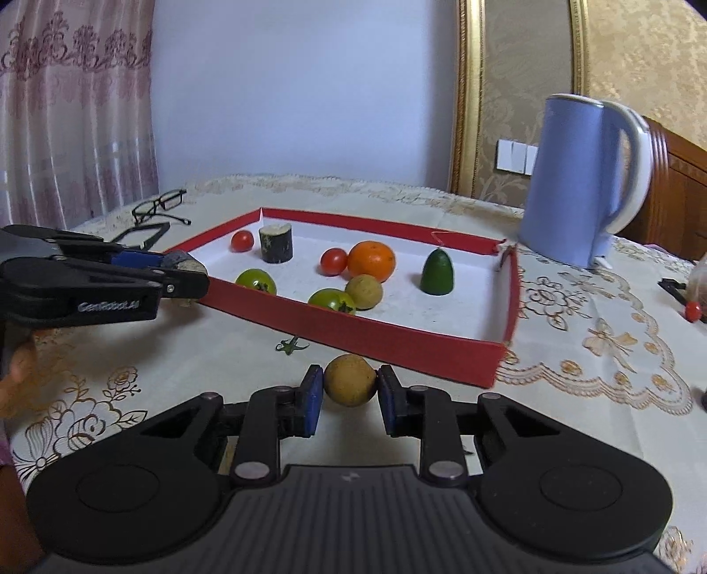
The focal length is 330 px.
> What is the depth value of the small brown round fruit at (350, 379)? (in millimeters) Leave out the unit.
131
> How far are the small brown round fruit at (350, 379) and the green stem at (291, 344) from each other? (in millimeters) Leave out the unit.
103
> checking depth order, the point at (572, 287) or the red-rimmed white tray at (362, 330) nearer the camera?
red-rimmed white tray at (362, 330)
